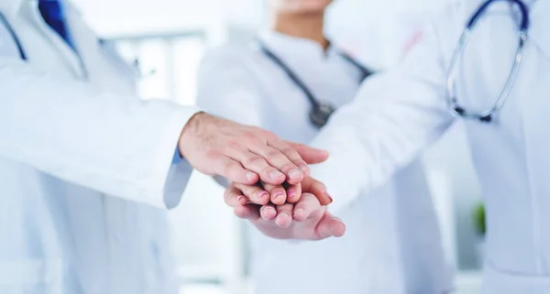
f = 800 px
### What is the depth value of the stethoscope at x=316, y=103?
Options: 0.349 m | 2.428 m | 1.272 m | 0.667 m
1.272 m

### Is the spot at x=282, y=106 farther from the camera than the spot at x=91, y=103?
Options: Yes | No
Yes

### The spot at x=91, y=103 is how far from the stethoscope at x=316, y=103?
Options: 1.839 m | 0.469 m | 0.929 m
0.469 m

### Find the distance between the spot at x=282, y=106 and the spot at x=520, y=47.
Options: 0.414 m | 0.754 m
0.414 m

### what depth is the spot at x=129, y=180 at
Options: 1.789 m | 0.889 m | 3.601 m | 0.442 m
0.889 m

